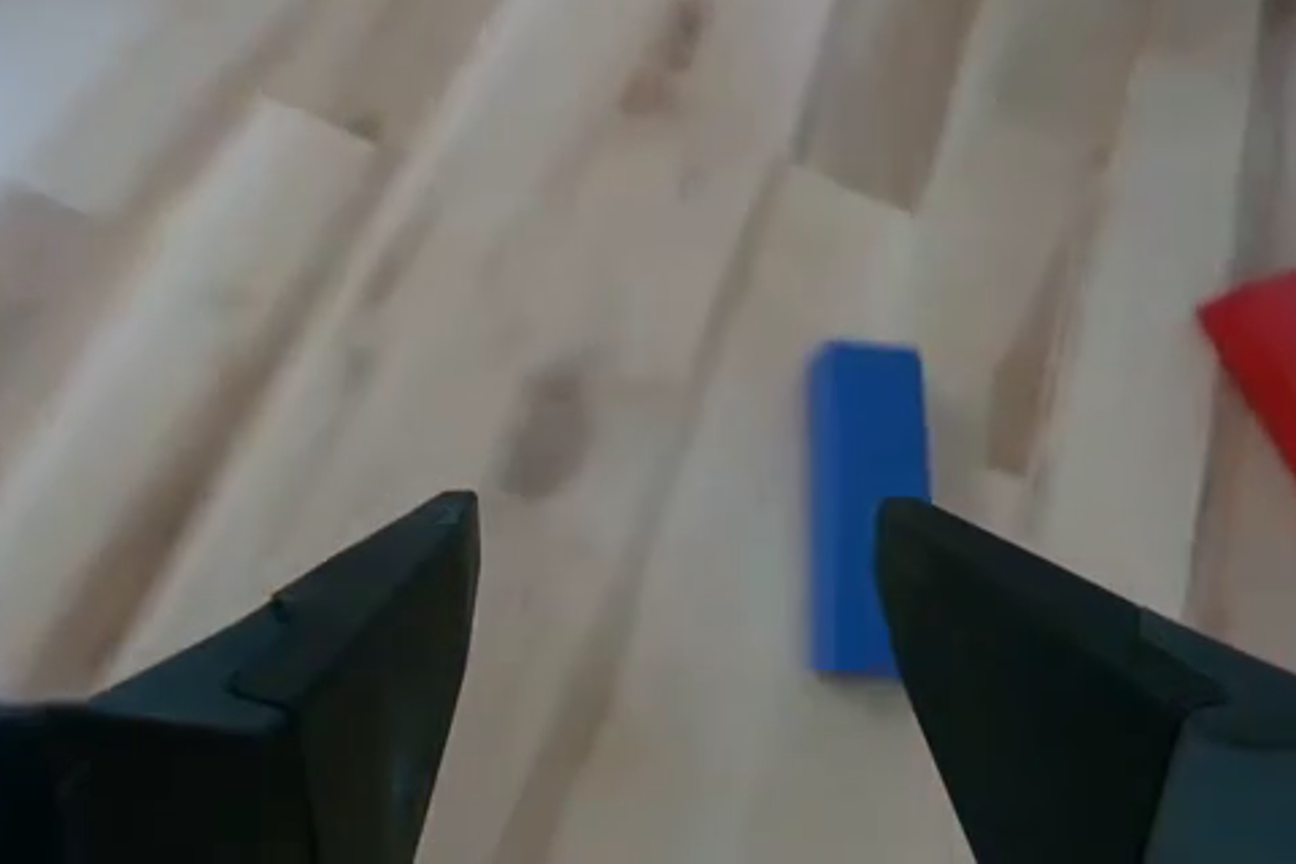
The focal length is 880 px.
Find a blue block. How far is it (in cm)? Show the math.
Pixel: (862, 382)
Opposite edges: (866, 343), (870, 673)
Size in the image = √((870 - 866)² + (673 - 343)²) = 330 px
Actual size ≈ 7.6 cm
Depth = focal length × actual size / size in the image = 880 × 7.6 / 330 = 20.3 cm
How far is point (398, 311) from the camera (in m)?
0.217
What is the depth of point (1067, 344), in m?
0.235
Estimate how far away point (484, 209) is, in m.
0.230
